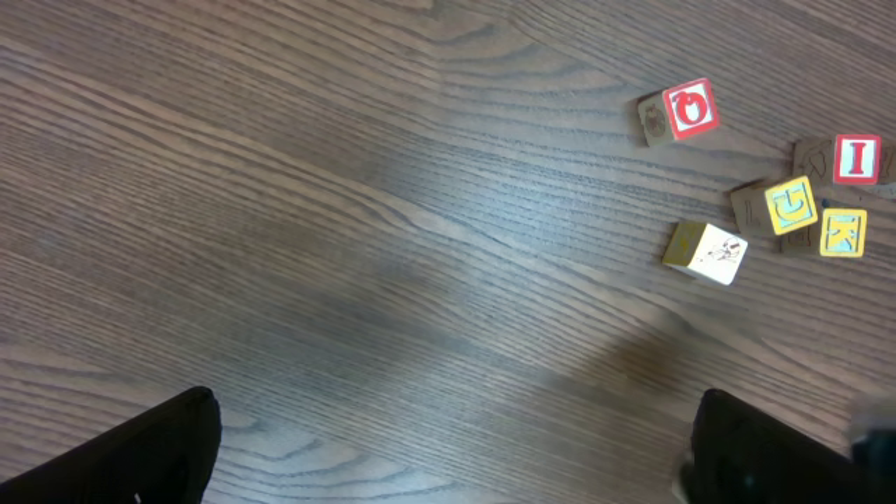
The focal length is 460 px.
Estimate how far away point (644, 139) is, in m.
0.294
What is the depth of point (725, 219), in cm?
30.4
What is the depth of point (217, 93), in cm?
26.8
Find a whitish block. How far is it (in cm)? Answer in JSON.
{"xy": [707, 252], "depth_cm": 27.2}
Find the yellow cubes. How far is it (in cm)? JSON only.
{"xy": [791, 206], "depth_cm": 27.6}
